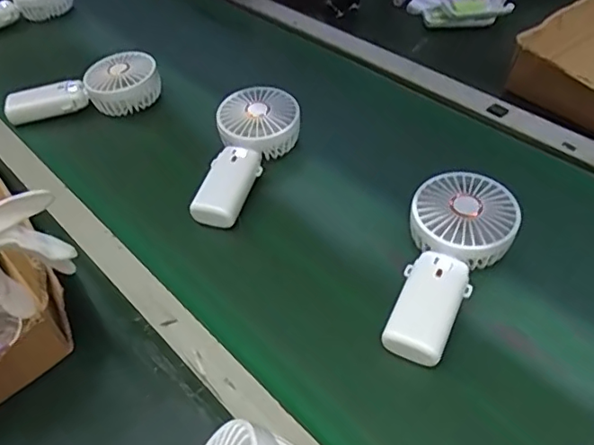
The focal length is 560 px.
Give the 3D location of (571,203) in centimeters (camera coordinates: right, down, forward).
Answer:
(25.7, -1.8, 54.0)

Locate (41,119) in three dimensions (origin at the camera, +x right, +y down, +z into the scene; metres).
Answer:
(-0.307, -0.124, 0.660)

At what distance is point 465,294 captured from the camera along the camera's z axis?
0.455 m

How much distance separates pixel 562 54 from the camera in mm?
719

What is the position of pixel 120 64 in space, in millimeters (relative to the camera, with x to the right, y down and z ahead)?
(-214, -193, 673)

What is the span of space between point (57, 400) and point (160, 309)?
0.327ft

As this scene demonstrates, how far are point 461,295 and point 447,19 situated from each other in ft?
1.578

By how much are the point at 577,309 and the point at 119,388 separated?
368mm

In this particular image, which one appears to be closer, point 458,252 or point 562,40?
point 458,252

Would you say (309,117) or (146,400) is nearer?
(146,400)

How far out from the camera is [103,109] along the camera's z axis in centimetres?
66.4

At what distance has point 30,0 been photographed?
84.5cm

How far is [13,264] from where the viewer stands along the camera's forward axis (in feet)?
1.498

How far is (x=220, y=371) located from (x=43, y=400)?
0.133 metres

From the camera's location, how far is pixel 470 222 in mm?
483

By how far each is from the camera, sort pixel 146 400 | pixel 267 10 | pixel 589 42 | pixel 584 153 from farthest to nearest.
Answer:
pixel 267 10
pixel 589 42
pixel 584 153
pixel 146 400

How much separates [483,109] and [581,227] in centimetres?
19.7

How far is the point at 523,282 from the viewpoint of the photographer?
48.5 centimetres

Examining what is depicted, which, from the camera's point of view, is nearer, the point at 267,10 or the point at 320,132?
the point at 320,132

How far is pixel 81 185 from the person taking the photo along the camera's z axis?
76.3 centimetres

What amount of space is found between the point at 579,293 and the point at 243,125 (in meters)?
0.354

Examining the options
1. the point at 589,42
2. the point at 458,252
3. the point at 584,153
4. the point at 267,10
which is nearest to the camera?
the point at 458,252

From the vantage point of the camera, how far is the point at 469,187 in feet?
1.661
